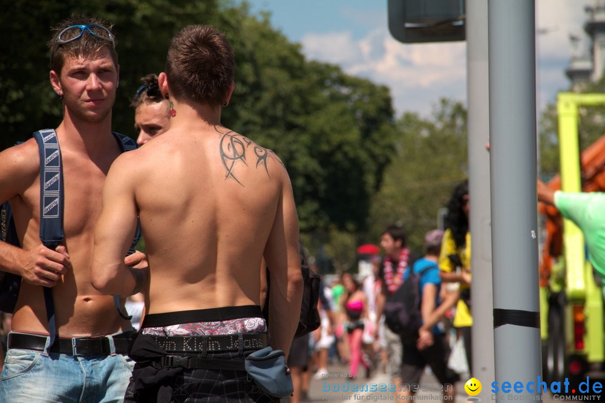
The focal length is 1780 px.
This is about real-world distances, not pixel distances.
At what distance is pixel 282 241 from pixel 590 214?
3788mm

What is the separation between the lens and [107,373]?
7.12 metres

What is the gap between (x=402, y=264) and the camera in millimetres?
19562

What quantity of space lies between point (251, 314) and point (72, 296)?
1154 mm

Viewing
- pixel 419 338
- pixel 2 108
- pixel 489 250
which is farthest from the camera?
pixel 2 108

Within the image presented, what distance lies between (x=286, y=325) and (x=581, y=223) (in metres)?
3.70

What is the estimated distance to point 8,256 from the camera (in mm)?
6793

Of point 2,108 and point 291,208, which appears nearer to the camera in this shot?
point 291,208

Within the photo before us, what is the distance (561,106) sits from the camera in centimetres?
2533

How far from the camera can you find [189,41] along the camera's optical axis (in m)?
6.15

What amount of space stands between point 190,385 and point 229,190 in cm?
69

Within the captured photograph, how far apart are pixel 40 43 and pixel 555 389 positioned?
7.85 meters

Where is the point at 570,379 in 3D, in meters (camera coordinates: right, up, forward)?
(3.62, -2.40, 24.00)

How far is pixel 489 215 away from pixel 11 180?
3017 millimetres

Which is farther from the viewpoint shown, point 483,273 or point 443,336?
point 443,336

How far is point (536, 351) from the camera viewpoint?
6.12 meters

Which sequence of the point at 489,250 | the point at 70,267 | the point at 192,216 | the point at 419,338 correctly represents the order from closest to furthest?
the point at 192,216 → the point at 70,267 → the point at 489,250 → the point at 419,338

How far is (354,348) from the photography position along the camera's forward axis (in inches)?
1334

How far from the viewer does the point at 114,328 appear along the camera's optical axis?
7.33 metres

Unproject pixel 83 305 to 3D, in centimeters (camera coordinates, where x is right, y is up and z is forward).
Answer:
(-87, -41, 705)

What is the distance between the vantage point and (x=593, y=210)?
9844mm

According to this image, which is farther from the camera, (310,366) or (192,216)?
(310,366)

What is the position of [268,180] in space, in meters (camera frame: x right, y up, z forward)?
(-0.12, 0.08, 6.32)
